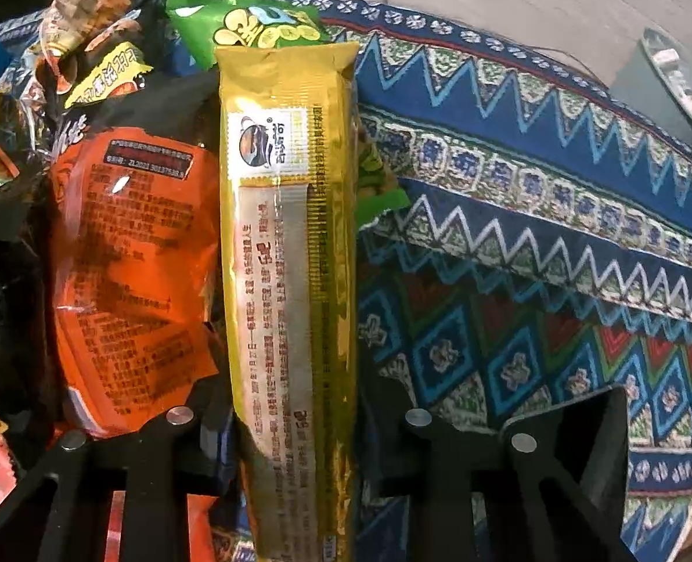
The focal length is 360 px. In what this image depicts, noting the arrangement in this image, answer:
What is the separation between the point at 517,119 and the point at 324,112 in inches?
5.10

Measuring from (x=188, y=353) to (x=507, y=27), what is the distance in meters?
0.822

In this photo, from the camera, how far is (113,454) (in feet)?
0.207

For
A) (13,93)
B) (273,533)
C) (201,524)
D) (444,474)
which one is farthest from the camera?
(13,93)

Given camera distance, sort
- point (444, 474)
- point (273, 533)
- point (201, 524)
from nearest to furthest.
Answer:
point (444, 474), point (273, 533), point (201, 524)

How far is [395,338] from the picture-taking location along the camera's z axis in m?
0.151

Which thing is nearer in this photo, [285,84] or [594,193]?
[285,84]

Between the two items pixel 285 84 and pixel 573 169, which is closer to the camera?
pixel 285 84

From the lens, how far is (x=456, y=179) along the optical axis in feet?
0.520

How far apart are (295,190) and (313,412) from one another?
0.172ft

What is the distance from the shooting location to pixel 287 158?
75 millimetres

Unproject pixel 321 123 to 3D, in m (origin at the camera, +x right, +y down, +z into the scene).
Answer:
(-0.005, -0.035, 0.075)

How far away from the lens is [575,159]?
0.153 m

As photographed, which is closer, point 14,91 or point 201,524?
point 201,524

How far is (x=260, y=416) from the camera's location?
81 mm

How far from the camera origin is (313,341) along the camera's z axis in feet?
0.268

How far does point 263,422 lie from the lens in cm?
8.1

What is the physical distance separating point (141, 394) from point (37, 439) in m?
0.046

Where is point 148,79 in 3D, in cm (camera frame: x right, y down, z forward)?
(-9.2, -9.7, 13.3)

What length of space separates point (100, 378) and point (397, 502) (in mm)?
127

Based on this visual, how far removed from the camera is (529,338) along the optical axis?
5.85 inches

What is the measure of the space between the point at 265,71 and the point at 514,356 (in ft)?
0.482

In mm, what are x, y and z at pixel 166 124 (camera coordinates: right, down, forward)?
(-57, -51, 98)
